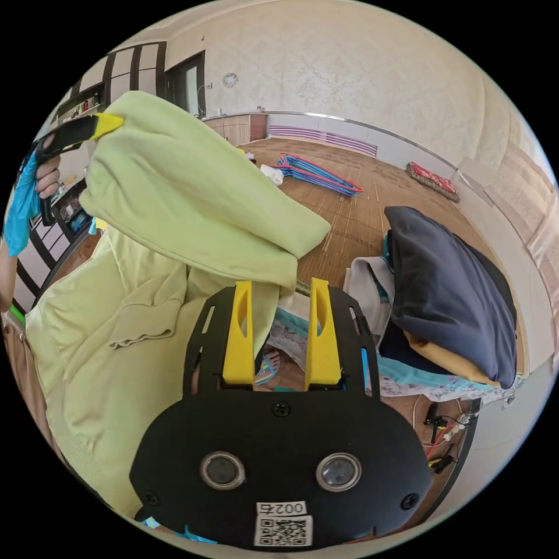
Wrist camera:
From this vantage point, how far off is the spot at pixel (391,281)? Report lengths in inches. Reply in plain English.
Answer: From the lens, the spot at pixel (391,281) is about 10.6 inches away.
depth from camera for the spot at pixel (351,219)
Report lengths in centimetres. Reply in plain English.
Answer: The camera is separated from the spot at pixel (351,219) by 47.0 centimetres.
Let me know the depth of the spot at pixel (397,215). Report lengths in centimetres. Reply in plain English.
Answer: Along the camera's viewing axis, the spot at pixel (397,215) is 29.3 centimetres out.
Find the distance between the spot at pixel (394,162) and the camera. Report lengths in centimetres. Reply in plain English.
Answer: In this image, the depth of the spot at pixel (394,162) is roughly 147.7 centimetres.
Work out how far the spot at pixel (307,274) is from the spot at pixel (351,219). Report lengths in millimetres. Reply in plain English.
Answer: The distance from the spot at pixel (307,274) to the spot at pixel (351,219) is 297 millimetres.
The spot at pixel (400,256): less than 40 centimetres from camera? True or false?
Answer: True
